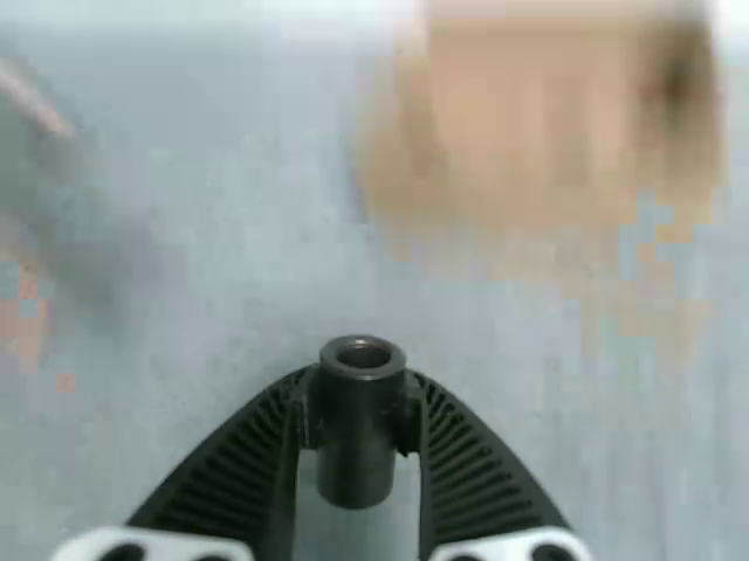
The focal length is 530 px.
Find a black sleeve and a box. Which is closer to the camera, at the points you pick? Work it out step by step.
Black sleeve: pixel (357, 434), depth ≈ 11.3 cm
Box: pixel (540, 129), depth ≈ 31.3 cm
Comparison: 11.3 < 31.3
Answer: black sleeve
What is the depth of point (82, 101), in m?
0.433
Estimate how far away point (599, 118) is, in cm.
31.1
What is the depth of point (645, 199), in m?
0.210
